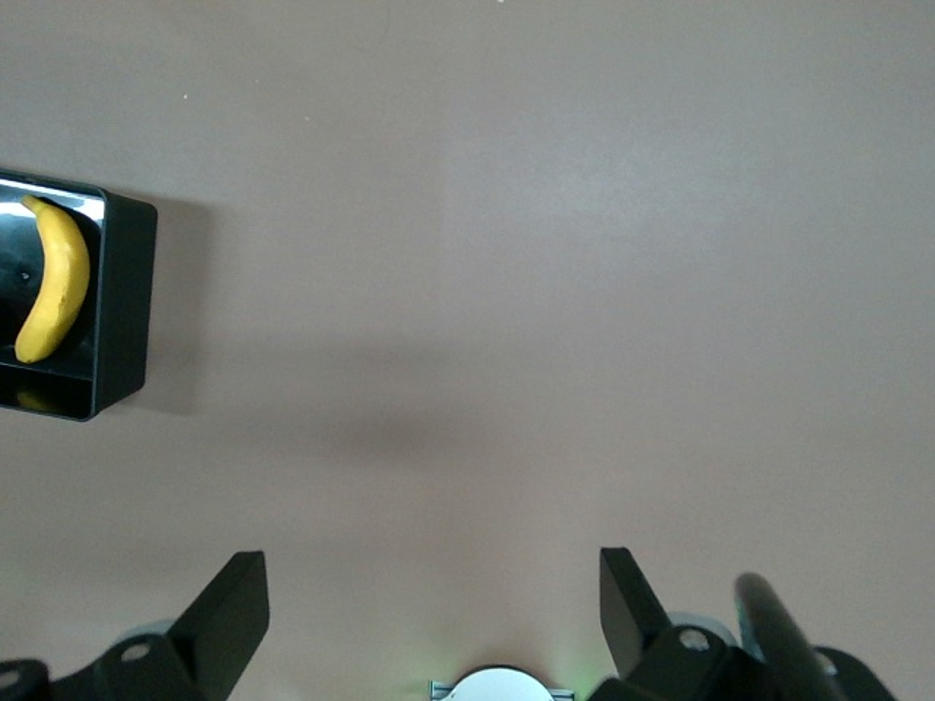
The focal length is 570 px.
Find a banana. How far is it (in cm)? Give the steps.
Position in the image: (66, 276)
Edges: (50, 353), (57, 208)
Apparent size = √((57 - 50)² + (353 - 208)²) = 145 px
True size ≈ 16.1 cm
Distance = focal length · true size / apparent size = 570 · 16.1 / 145 = 63.3 cm
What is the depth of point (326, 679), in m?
0.733
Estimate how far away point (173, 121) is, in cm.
62.5
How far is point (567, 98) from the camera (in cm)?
60.2
